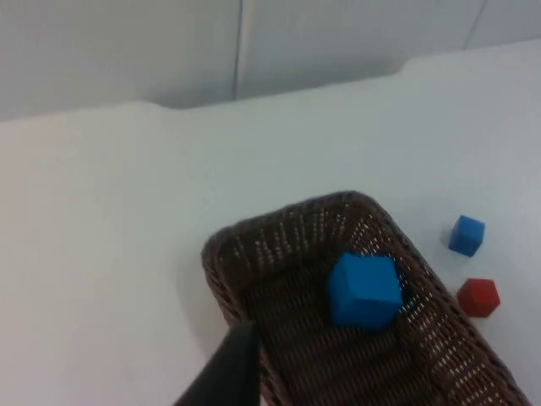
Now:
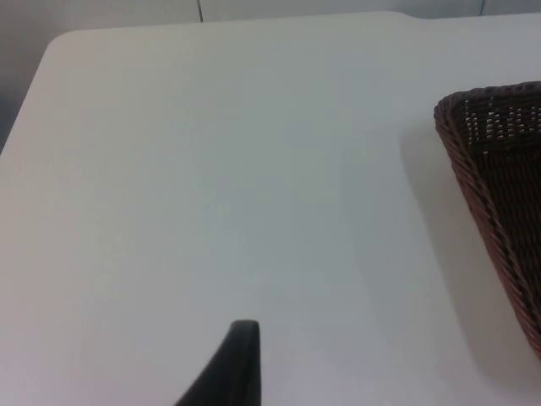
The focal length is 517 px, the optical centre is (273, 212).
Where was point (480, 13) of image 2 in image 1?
[234, 96]
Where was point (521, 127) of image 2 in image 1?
[289, 247]
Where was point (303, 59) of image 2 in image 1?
[49, 176]
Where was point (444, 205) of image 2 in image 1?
hidden
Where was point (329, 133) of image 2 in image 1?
[91, 277]
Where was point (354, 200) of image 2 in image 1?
[130, 368]
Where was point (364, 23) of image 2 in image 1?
[117, 119]
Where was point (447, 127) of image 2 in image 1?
[216, 278]
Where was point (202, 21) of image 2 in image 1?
out of view
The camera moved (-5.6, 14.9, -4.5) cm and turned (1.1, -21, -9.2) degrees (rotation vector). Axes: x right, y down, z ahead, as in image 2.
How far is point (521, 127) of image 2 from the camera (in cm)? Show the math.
Match in image 1: (289, 247)
Lens distortion: small
With the camera's turn undone = (289, 247) rotated by (-1.1, 21, 9.2) degrees = (482, 279)
Parallax in y = 279 - 127 = 152 px
Pixels from centre = 279 - 212 = 67 px
Depth = (focal length * move down - pixels from centre * move ahead) / parallax = (517 * 14.9 - 67 * (-4.5)) / 152 = (7703.3 - (-301.5)) / 152 = 8004.8 / 152 = 52.7 cm
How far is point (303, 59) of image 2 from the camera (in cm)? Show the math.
Match in image 1: (49, 176)
Lens distortion: small
With the camera's turn undone = (49, 176) rotated by (-1.1, 21, 9.2) degrees = (257, 171)
Parallax in y = 171 - 59 = 112 px
Pixels from centre = 171 - 212 = -41 px
Depth = (focal length * move down - pixels from centre * move ahead) / parallax = (517 * 14.9 - (-41) * (-4.5)) / 112 = (7703.3 - 184.5) / 112 = 7518.8 / 112 = 67.1 cm
